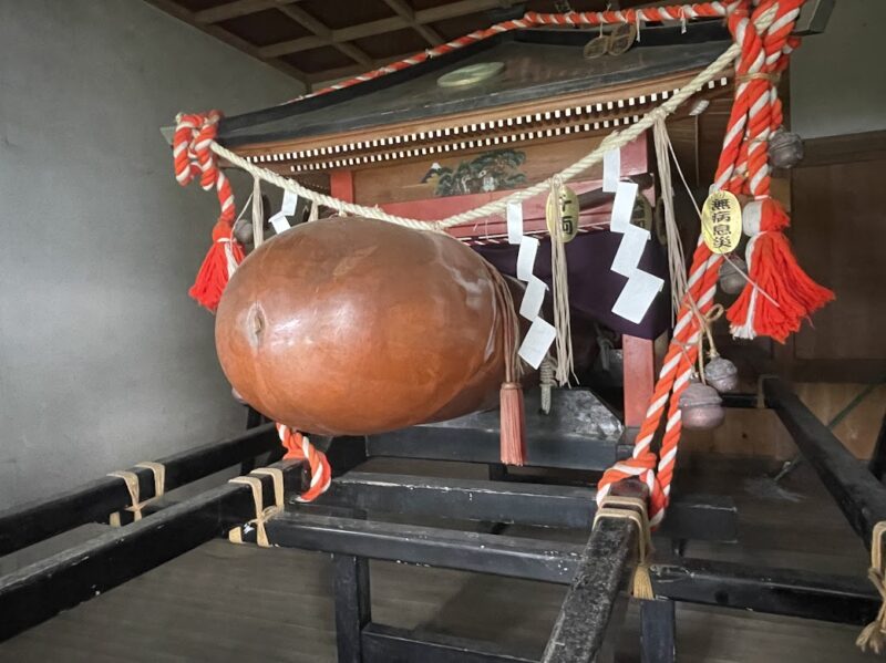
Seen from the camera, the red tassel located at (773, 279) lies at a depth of 152.1 centimeters.
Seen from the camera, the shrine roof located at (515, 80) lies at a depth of 186.4 centimeters.
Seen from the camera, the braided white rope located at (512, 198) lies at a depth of 171.6 centimeters.
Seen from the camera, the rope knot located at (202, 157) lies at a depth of 202.7 centimeters.
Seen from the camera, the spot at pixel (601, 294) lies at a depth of 188.3 centimeters.
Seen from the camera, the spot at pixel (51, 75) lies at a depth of 296.9 centimeters.
